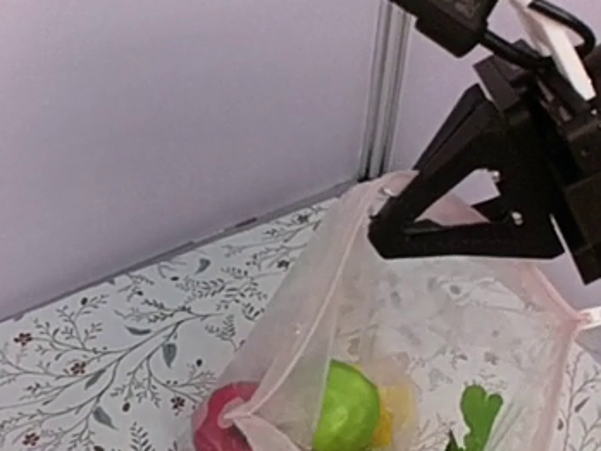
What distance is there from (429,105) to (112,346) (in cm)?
49.3

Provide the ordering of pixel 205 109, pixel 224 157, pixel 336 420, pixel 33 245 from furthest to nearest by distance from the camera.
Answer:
pixel 224 157 → pixel 205 109 → pixel 33 245 → pixel 336 420

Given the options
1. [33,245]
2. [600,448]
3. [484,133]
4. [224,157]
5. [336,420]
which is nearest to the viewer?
[484,133]

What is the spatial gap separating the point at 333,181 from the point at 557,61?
0.65 meters

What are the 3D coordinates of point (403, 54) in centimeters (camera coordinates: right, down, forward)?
(13.8, -22.6, 74.9)

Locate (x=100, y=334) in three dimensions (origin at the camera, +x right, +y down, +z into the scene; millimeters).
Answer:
(-201, 111, 563)

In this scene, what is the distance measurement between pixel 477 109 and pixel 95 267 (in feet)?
1.72

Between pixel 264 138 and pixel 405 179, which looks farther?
pixel 264 138

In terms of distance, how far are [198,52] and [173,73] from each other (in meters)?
0.04

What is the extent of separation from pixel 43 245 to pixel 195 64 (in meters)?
0.25

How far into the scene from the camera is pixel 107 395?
504 millimetres

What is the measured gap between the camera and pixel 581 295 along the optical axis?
642 millimetres

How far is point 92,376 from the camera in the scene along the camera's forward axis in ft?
1.71

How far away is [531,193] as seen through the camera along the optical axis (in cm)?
21.2

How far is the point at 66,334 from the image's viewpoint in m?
0.56

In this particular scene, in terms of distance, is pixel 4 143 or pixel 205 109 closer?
pixel 4 143

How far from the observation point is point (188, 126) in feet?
2.06

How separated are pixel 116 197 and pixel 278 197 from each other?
237mm

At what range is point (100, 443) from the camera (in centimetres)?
46.2

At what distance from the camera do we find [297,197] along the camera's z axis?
801mm

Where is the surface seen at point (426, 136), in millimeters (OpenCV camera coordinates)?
(170, -119, 775)

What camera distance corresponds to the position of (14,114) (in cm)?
48.9

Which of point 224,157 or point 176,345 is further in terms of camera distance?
point 224,157
